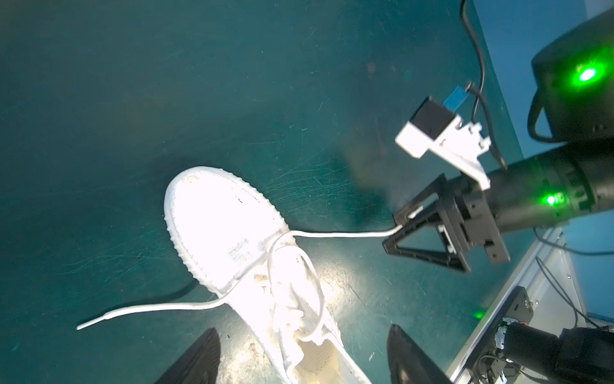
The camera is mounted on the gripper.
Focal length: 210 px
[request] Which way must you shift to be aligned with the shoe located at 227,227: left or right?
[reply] Left.
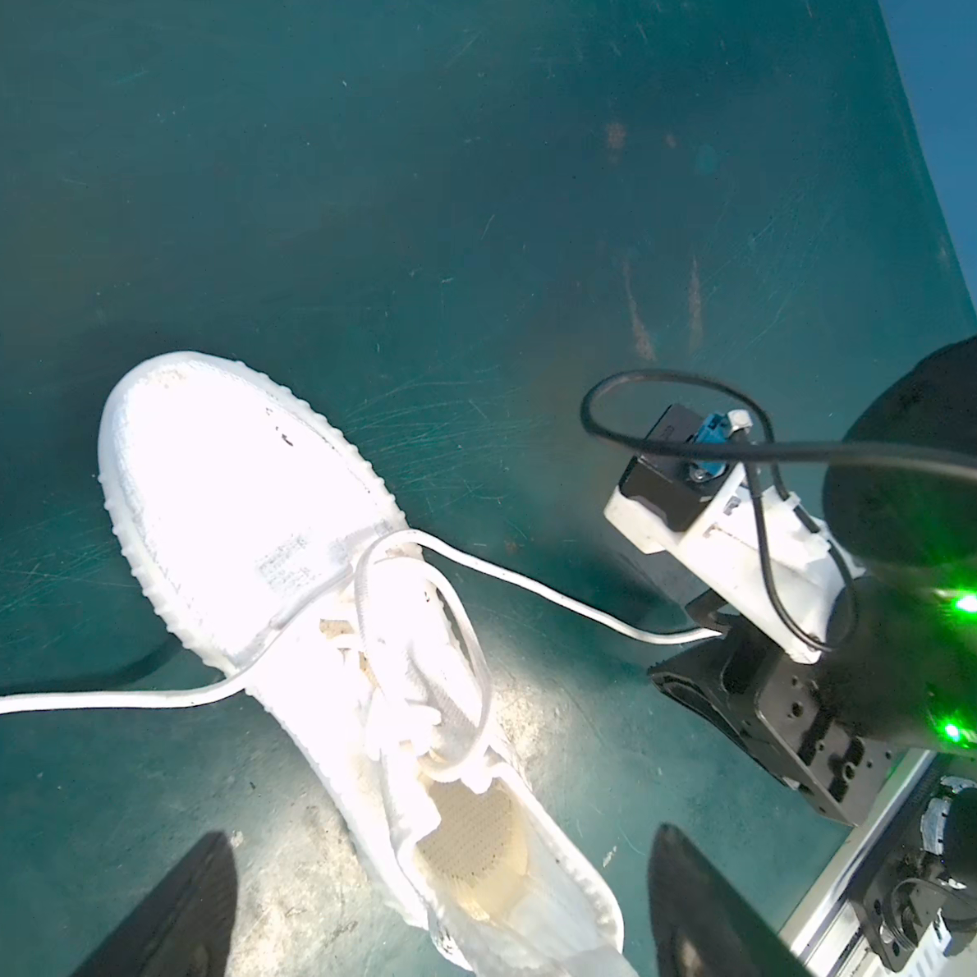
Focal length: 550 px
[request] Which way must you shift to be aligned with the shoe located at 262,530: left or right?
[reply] Left.
